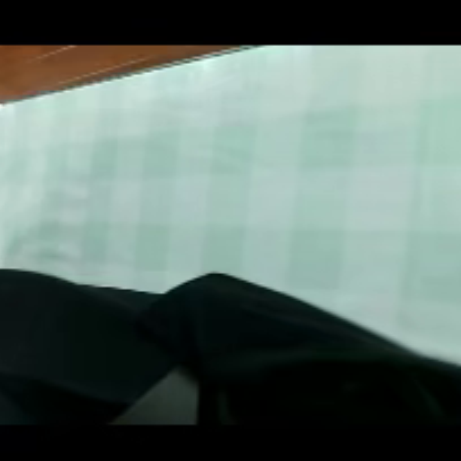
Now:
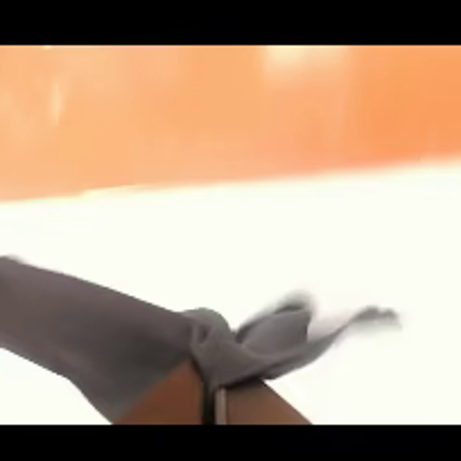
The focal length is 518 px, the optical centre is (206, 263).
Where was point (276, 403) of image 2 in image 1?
on the gripper
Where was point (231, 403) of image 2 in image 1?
on the gripper
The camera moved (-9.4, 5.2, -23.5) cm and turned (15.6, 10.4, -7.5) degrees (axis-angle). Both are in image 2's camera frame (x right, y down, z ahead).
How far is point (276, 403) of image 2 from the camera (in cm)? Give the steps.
Same point in image 1: it moves with the camera, so can't triangulate
Depth by eye ≈ 14.3 cm
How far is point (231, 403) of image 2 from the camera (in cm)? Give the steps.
Same point in image 1: it moves with the camera, so can't triangulate
Depth by eye ≈ 15.1 cm
